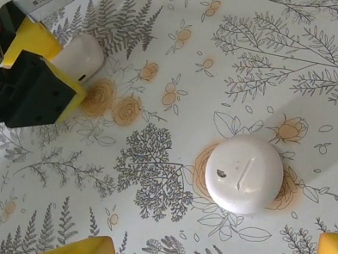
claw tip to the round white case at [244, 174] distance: 11 centimeters.
